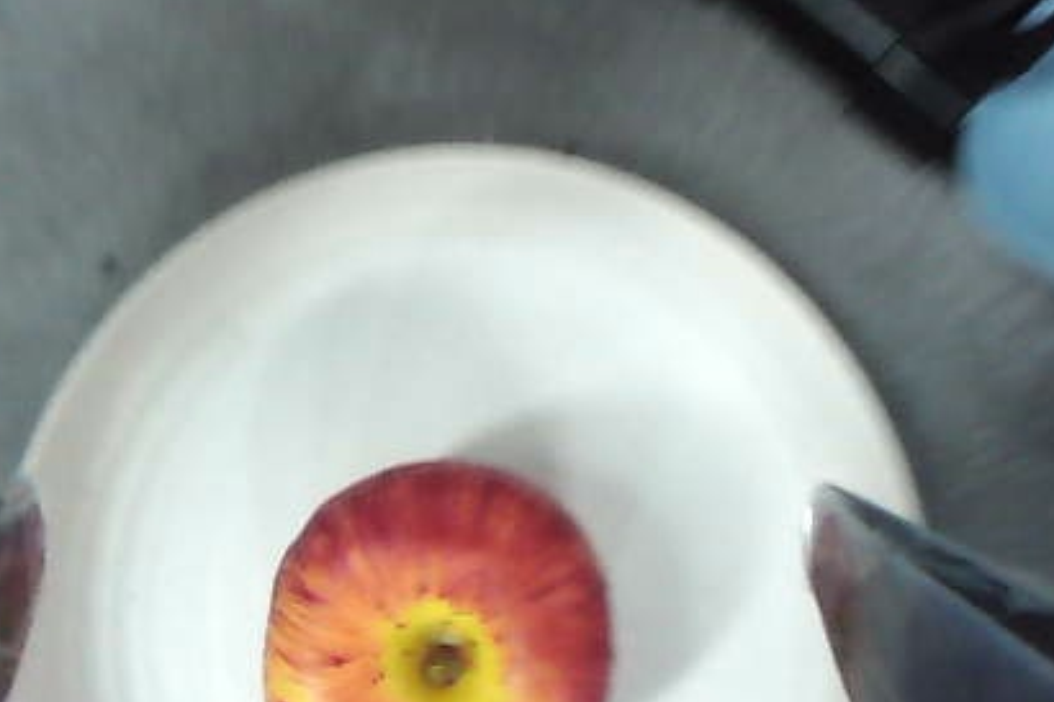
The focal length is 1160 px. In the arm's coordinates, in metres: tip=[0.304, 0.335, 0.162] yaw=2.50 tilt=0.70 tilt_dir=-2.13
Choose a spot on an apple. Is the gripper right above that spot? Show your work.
Apple: at (438, 641)
Spot straight below the gripper: (456, 575)
Offset right in the picture ≈ -0.003 m
Offset up in the picture ≈ -0.011 m
Picture right, in the arm's axes = (cos(yaw), sin(yaw)) = (cos(2.50), sin(2.50)) = (-0.801, 0.598)
Picture up, in the arm's axes = (-sin(yaw), cos(yaw)) = (-0.598, -0.801)
Move = offset right × picture right + offset up × picture up = -0.003 × (-0.801, 0.598) + (-0.011) × (-0.598, -0.801) = (0.009, 0.007) m
Goal = tip + move = (0.304, 0.335) + (0.009, 0.007) = (0.313, 0.342) m
Distance to move = √(0.009² + 0.007²) = 0.011 m
Lined up (within 0.02 m)? 0.011 < 0.02, so yes
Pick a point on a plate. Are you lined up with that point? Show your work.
Plate: at (464, 351)
Spot straight below the gripper: (456, 575)
Offset right in the picture ≈ -0.001 m
Offset up in the picture ≈ 0.058 m
Picture right, in the arm's axes = (cos(yaw), sin(yaw)) = (cos(2.50), sin(2.50)) = (-0.801, 0.598)
Picture up, in the arm's axes = (-sin(yaw), cos(yaw)) = (-0.598, -0.801)
Move = offset right × picture right + offset up × picture up = -0.001 × (-0.801, 0.598) + 0.058 × (-0.598, -0.801) = (-0.034, -0.047) m
Goal = tip + move = (0.304, 0.335) + (-0.034, -0.047) = (0.270, 0.288) m
Distance to move = √((-0.034)² + (-0.047)²) = 0.058 m
Lined up (within 0.02 m)? 0.058 ≥ 0.02, so no
